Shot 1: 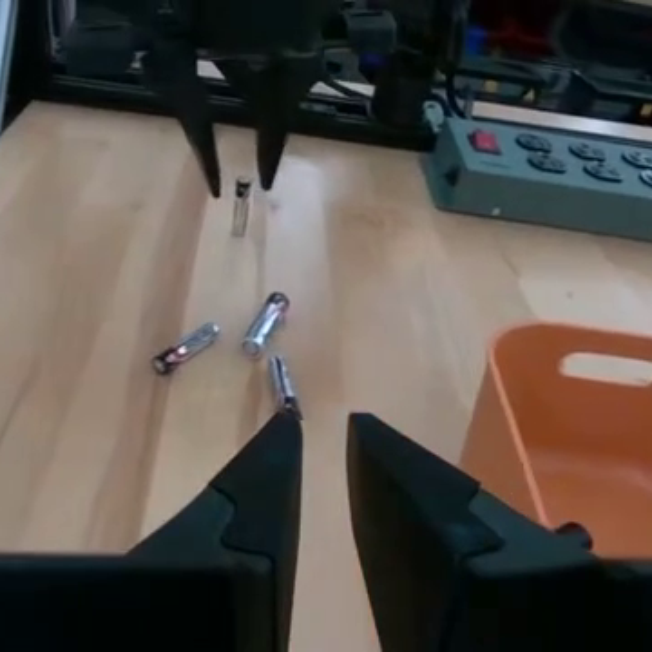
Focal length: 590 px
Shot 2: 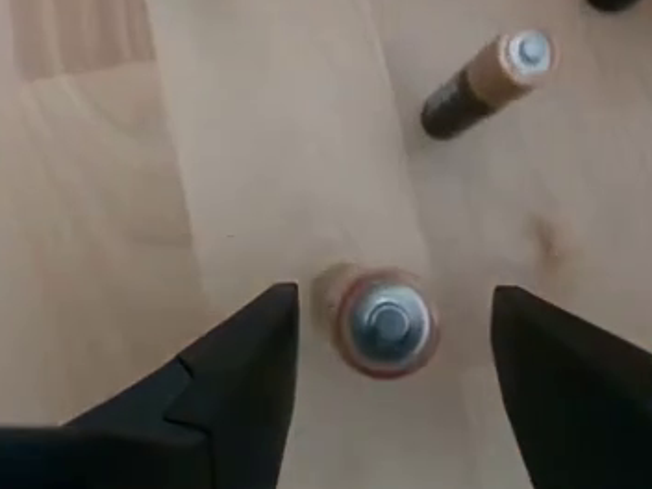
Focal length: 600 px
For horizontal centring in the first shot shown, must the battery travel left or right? right
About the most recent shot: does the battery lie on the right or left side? right
